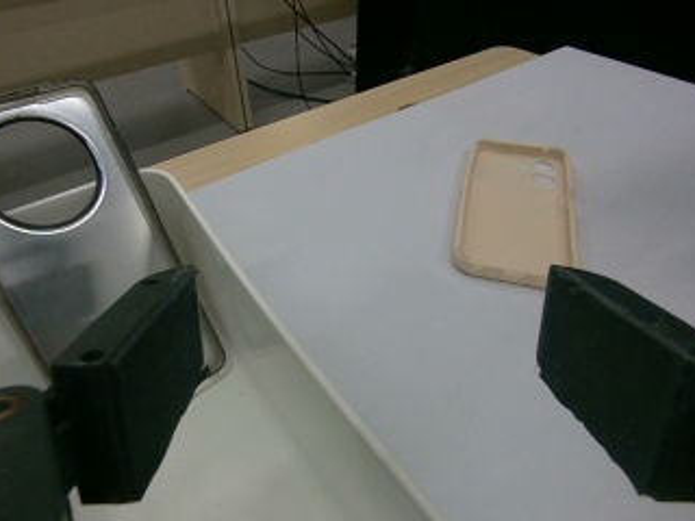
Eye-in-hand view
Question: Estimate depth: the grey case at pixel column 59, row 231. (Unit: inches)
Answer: 8.7 inches or so.

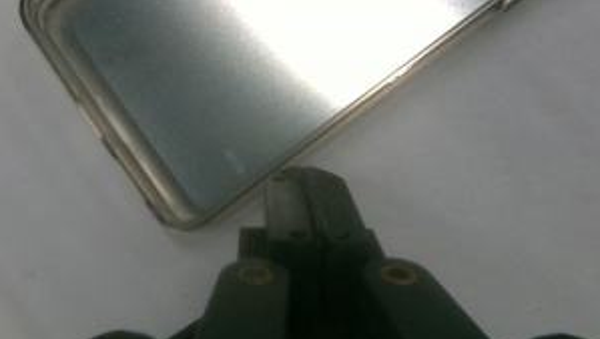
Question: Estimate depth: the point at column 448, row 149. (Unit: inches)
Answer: 4.5 inches or so.

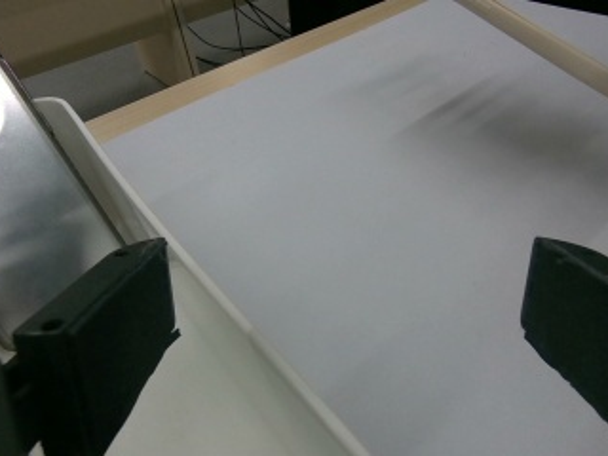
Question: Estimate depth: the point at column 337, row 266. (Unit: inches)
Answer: 10.1 inches or so.

